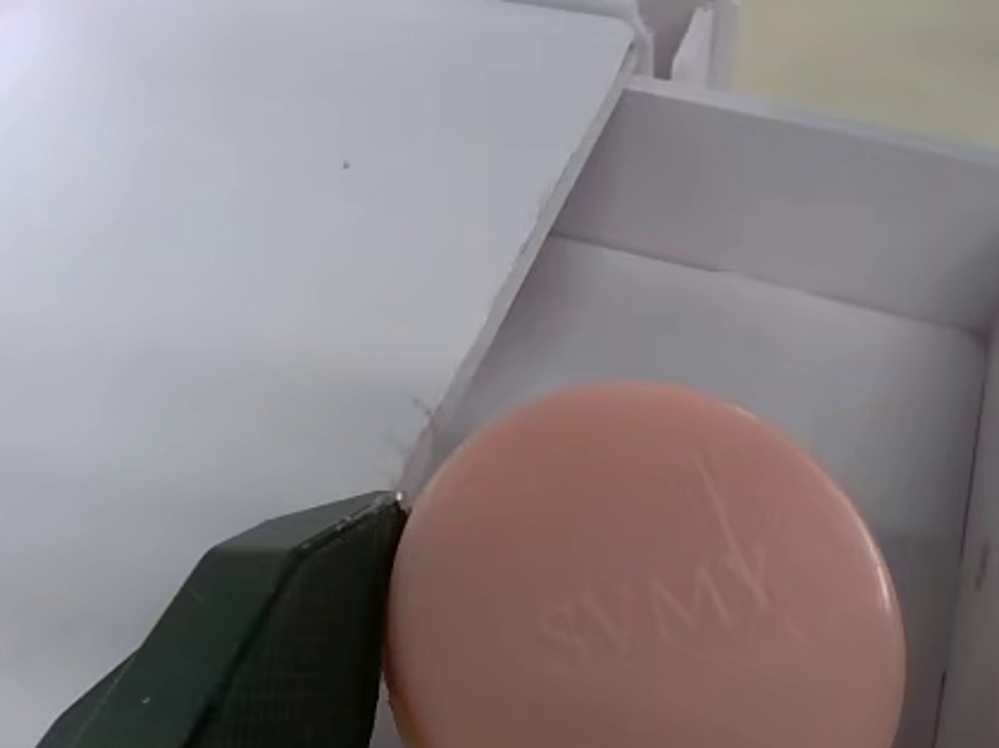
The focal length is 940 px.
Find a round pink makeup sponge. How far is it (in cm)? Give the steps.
Pixel: (647, 639)
Edge pixels: (387, 647), (904, 647)
Span in pixels = 904 - 387 = 517 px
Real span: about 4.8 cm
Depth = focal length * real span / span in pixels = 940 * 4.8 / 517 = 8.7 cm
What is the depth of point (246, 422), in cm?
11.4
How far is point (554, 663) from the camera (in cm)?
8.4
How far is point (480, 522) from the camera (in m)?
0.09
